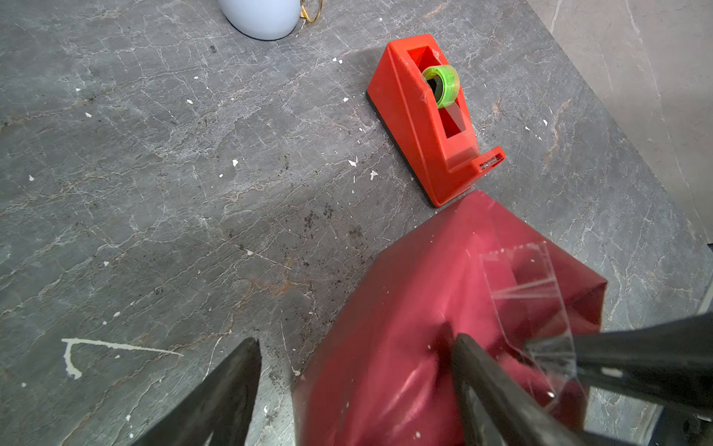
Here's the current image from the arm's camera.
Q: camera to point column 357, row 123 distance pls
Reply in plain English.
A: Roughly 27.8 cm.
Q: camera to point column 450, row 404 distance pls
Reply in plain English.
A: Roughly 8.5 cm.
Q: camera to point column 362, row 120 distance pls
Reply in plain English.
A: Roughly 28.2 cm.
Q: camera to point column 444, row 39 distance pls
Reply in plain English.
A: Roughly 37.4 cm.
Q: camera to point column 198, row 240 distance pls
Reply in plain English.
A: Roughly 19.6 cm.
